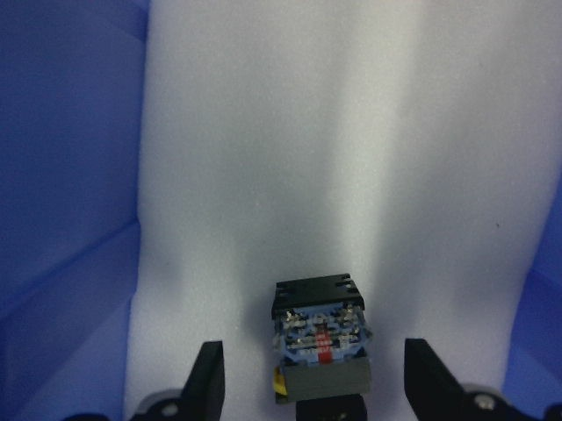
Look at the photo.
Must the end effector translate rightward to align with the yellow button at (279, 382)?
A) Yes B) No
B) No
